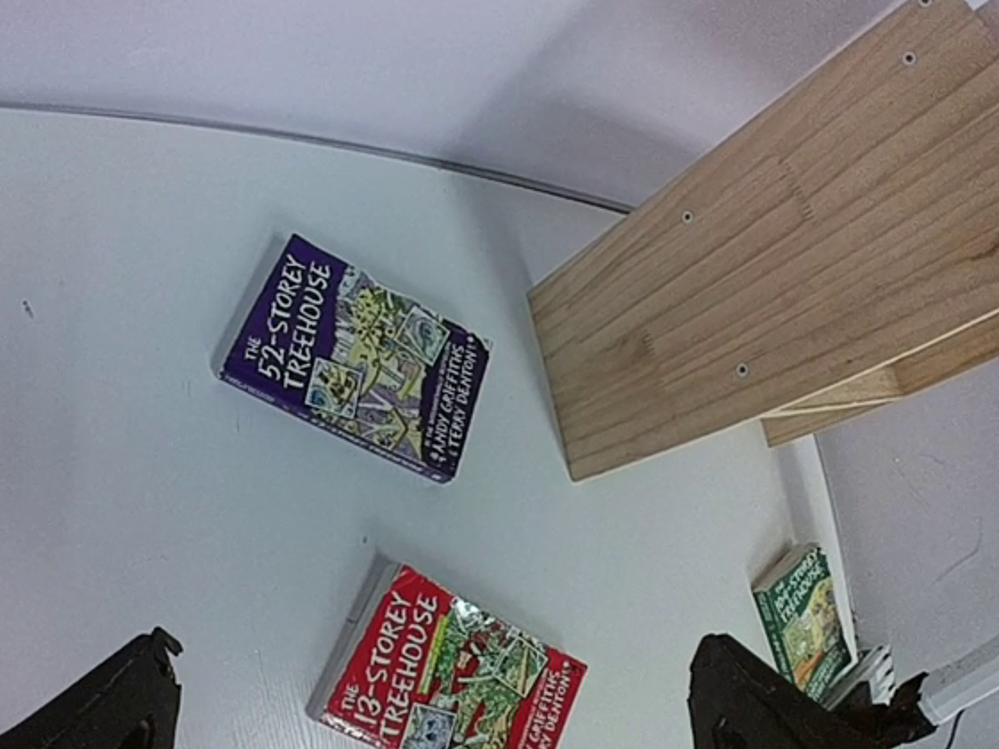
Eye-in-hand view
Prompt: What is the depth value of the purple book located at (334, 348) in millimeters? Reply in plain English.
Response: That's 459 mm.

Prompt: What's the 3D distance the red book located at (445, 687) to the green book located at (794, 594) in millimeters? Reply in plain English.
Response: Close to 502 mm.

Prompt: i need the depth for the red book located at (445, 687)
Report lengths in millimeters. Reply in plain English.
Response: About 400 mm.

